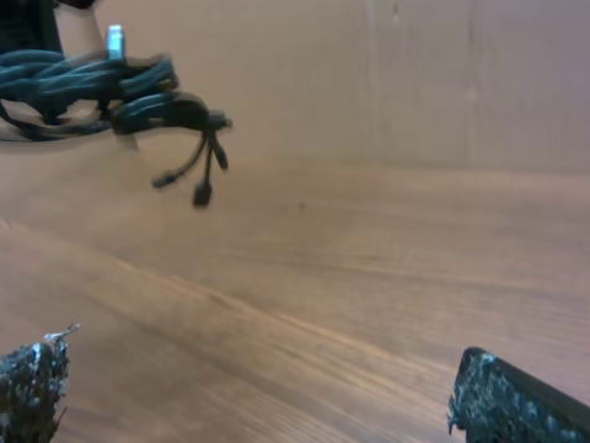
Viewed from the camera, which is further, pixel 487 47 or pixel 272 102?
pixel 272 102

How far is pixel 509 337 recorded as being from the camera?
33.5 cm

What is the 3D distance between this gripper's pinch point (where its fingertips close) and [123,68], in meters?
0.16

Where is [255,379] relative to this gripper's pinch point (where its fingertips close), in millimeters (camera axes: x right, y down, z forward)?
(-27, 99, 240)

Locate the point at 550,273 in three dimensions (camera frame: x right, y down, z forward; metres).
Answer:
(0.239, 0.049, 0.392)

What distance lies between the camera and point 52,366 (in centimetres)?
8.4

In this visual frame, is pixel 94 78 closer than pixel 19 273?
Yes

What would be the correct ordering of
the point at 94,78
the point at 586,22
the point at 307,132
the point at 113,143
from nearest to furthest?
the point at 94,78, the point at 586,22, the point at 307,132, the point at 113,143

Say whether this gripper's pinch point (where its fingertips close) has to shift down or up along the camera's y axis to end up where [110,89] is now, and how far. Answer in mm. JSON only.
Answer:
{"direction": "up", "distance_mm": 96}

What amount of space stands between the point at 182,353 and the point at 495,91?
1.675 ft

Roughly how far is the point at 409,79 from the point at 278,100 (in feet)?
0.81

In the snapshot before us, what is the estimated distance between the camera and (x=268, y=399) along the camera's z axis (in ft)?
1.04

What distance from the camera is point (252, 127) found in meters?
0.81

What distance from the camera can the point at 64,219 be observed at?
718 mm

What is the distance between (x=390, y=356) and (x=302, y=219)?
0.862 feet

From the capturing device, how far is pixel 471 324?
0.35m

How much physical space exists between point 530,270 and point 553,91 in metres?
0.26

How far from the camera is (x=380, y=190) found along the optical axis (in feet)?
1.98

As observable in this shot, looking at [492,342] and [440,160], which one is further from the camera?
[440,160]

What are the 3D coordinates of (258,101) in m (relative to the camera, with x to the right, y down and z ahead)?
(-0.072, -0.233, 0.771)

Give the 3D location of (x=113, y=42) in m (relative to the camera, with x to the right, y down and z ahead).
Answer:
(-0.100, -0.098, 0.210)

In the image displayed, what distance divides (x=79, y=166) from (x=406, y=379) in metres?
0.97

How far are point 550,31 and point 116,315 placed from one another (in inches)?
23.90

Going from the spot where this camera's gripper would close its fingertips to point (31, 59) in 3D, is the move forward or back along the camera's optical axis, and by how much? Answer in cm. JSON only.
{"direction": "forward", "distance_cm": 9.7}

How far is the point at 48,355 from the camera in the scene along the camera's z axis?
8.3 cm

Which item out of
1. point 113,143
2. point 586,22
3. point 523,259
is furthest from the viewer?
point 113,143

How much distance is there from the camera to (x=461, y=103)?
1.904 ft
